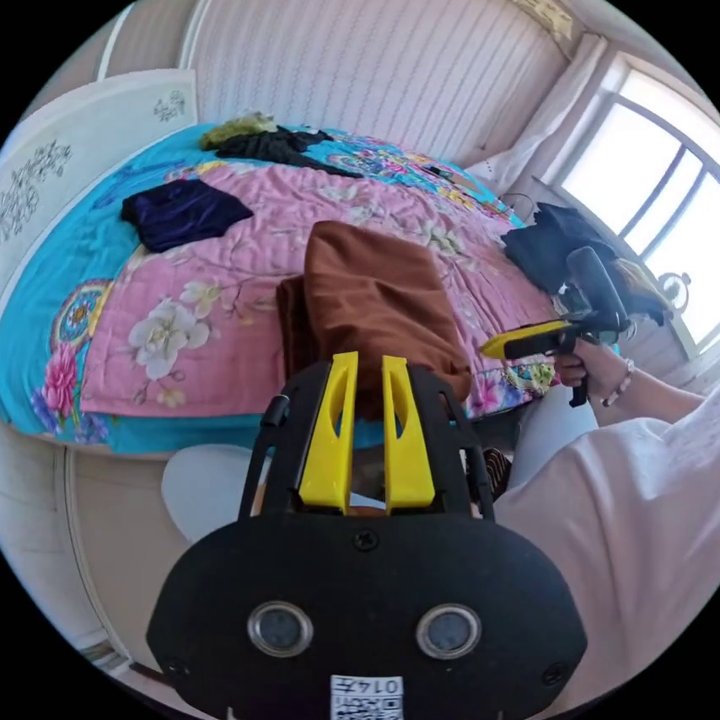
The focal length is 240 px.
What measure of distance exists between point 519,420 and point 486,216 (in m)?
1.083

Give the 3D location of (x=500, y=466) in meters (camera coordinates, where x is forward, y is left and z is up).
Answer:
(0.400, -0.280, -0.217)

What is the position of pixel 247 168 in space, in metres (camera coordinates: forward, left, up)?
(0.623, 0.412, 0.673)

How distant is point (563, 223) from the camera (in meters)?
0.582

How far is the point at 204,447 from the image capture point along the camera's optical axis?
283 mm

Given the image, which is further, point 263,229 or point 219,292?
point 263,229

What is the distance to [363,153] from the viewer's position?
104.8 centimetres

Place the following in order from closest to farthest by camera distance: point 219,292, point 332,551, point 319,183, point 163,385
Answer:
point 332,551 < point 163,385 < point 219,292 < point 319,183

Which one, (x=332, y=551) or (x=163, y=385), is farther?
(x=163, y=385)

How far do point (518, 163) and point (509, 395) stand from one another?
7.840 ft

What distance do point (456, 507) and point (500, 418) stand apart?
0.709 m

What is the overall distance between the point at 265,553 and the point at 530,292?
921mm

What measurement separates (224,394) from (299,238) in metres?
0.359

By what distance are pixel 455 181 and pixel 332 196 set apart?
116.1cm

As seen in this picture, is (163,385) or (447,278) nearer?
(163,385)

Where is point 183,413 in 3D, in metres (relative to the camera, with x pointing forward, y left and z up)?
(0.277, 0.249, -0.076)

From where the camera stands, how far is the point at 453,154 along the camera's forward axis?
1596 mm

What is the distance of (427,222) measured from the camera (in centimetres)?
70.1

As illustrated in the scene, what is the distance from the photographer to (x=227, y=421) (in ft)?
0.992

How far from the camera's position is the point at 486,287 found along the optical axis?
0.582 meters

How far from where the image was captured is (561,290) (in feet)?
2.351

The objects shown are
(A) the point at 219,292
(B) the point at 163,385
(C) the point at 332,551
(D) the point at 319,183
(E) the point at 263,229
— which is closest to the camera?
(C) the point at 332,551

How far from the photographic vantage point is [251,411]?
0.306 meters
